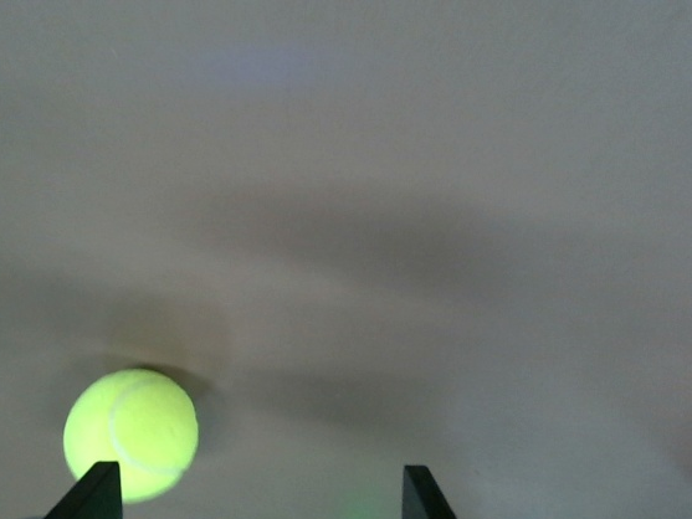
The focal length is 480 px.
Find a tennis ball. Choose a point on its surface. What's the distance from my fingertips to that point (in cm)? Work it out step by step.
Where the fingertips would meet: pixel (265, 474), depth: about 16.4 cm
Tennis ball: pixel (133, 419), depth: about 23.9 cm
Forward = object depth - fingertip depth = 23.9 - 16.4 = 7.5 cm
Right of the fingertips: about -7.1 cm
Down from the fingertips: about 0.0 cm
Straight-line distance = sqrt(forward^2 + right^2 + down^2) = sqrt(7.5^2 + (-7.1)^2 + 0.0^2) = 10.3 cm
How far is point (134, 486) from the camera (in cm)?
23.7
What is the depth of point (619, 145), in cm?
20.2
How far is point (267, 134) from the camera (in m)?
0.20
